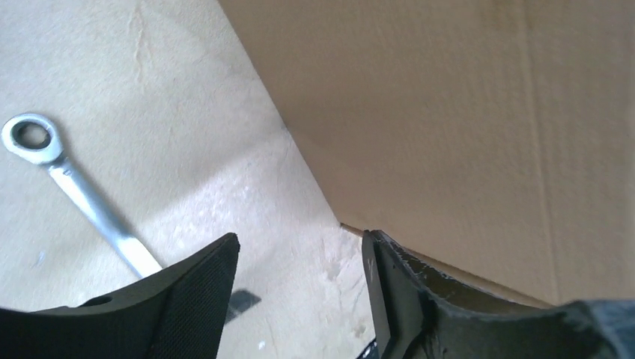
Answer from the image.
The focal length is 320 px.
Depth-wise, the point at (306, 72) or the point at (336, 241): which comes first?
The point at (306, 72).
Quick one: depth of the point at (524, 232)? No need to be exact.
12 centimeters.
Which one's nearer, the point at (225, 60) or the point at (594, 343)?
The point at (594, 343).
